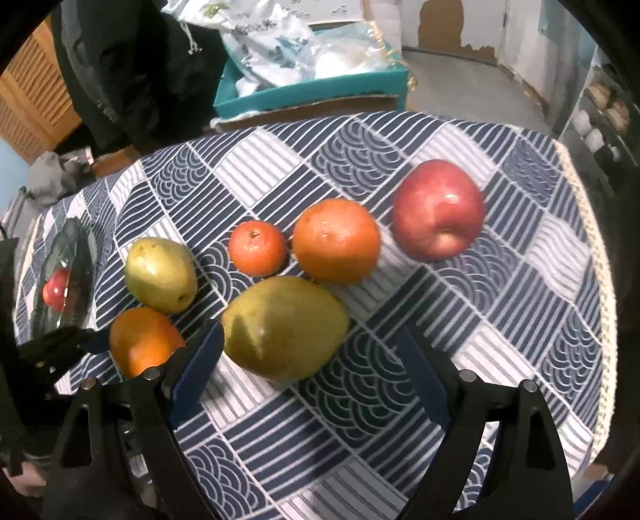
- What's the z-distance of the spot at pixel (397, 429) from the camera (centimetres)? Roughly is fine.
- ~14 cm
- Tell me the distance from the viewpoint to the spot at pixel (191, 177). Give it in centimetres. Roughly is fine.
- ~25 cm
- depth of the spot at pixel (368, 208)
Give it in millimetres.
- ~210 mm
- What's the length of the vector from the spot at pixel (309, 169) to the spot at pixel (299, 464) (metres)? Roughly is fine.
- ~0.25 m
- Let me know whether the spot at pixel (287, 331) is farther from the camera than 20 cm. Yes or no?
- no
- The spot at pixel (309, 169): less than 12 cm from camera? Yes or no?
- no
